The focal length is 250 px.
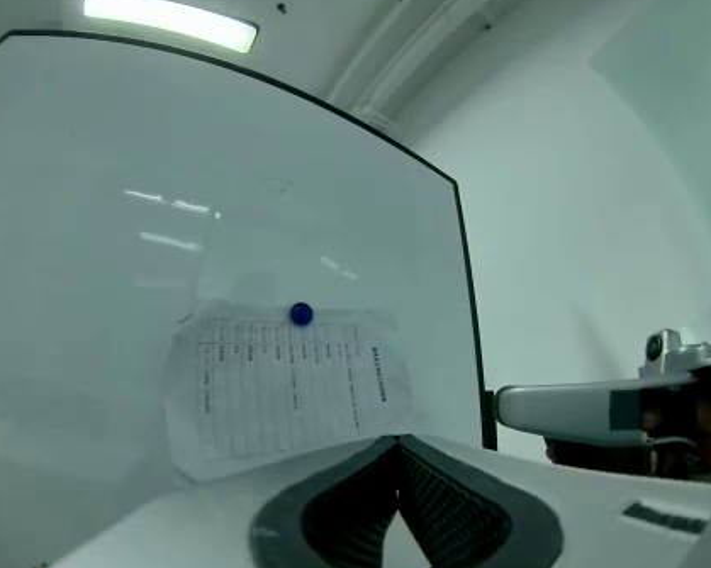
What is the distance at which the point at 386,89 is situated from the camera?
1816 mm

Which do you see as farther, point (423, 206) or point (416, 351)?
point (423, 206)

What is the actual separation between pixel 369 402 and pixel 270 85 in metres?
0.621

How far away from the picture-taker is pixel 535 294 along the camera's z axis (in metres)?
0.838

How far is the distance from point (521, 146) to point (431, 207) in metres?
0.912

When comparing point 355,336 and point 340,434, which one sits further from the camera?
point 355,336

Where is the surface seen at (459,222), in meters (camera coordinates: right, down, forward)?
(0.269, -0.166, 0.637)

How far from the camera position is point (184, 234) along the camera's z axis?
0.301m

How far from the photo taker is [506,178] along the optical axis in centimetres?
107.8

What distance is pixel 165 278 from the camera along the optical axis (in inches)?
10.79

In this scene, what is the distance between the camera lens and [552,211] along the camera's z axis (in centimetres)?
85.1

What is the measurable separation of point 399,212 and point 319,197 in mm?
177

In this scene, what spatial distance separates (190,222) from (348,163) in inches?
12.32

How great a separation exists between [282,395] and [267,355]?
53 millimetres

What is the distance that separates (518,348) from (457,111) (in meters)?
1.594

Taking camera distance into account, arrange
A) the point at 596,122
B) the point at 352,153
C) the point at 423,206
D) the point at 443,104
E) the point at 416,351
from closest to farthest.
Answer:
the point at 416,351 → the point at 352,153 → the point at 423,206 → the point at 596,122 → the point at 443,104

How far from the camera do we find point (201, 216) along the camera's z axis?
1.050 feet

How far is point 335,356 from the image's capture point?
1.122 ft

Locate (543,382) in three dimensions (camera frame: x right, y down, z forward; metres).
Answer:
(0.661, 0.340, 0.716)

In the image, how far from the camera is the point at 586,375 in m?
0.602

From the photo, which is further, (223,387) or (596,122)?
(596,122)

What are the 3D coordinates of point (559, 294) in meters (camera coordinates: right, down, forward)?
(0.733, 0.022, 0.758)

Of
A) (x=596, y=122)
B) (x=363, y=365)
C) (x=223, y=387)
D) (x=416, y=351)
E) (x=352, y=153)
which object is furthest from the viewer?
(x=596, y=122)
